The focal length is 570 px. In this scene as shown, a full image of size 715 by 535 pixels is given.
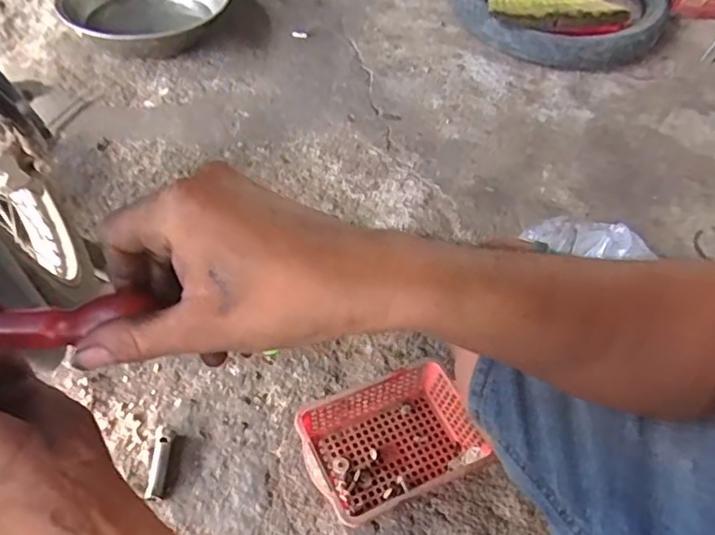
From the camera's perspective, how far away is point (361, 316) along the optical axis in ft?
0.83

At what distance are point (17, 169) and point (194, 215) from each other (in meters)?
0.47

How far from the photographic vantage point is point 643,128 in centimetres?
124.5

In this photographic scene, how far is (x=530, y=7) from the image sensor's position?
4.471 ft

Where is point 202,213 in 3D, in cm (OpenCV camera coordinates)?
(-6.6, -2.2, 24.3)

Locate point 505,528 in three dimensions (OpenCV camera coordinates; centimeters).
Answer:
(18.8, 33.5, 71.8)

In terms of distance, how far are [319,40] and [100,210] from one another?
2.112 ft

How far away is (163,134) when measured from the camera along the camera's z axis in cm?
112.4

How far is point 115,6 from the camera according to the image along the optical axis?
1307 millimetres

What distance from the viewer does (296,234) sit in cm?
25.4

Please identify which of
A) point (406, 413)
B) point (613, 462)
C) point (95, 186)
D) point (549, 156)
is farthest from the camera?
point (549, 156)

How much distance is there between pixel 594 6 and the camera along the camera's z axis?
135.6cm

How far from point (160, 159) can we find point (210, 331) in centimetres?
92.7

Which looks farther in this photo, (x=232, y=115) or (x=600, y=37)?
(x=600, y=37)

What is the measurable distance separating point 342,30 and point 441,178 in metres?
0.50

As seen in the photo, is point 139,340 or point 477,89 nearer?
point 139,340

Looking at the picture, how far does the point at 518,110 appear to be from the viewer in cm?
125.0

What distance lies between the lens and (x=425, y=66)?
132.2cm

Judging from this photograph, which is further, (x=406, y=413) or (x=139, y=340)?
(x=406, y=413)

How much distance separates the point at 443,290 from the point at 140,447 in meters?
0.64

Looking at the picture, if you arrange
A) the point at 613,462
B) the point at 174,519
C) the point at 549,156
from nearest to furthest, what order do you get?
the point at 613,462 < the point at 174,519 < the point at 549,156

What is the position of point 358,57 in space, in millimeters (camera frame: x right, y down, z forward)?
(0, -464, 1319)

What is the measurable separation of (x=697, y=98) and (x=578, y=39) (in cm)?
28.8
